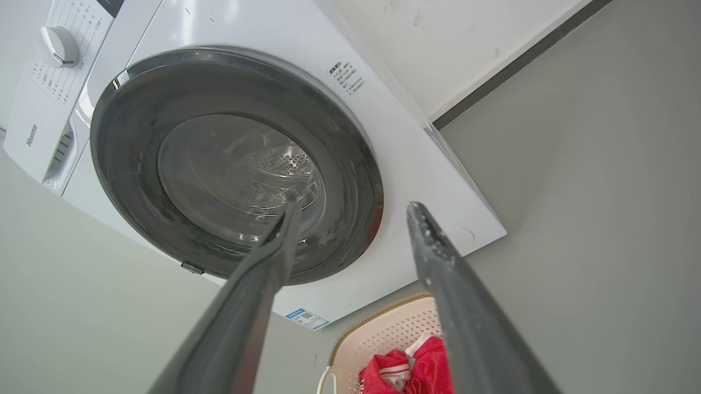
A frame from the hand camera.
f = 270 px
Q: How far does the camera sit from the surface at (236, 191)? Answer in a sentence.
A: In this image, the depth of the surface at (236, 191) is roughly 56.9 centimeters.
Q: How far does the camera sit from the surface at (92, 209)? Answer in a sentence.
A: In this image, the depth of the surface at (92, 209) is roughly 56.1 centimeters.
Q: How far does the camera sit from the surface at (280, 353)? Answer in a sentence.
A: In this image, the depth of the surface at (280, 353) is roughly 95.4 centimeters.
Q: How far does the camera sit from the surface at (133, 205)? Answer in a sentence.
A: In this image, the depth of the surface at (133, 205) is roughly 49.2 centimeters.
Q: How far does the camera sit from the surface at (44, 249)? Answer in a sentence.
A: In this image, the depth of the surface at (44, 249) is roughly 106.9 centimeters.
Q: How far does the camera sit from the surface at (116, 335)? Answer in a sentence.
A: In this image, the depth of the surface at (116, 335) is roughly 118.5 centimeters.
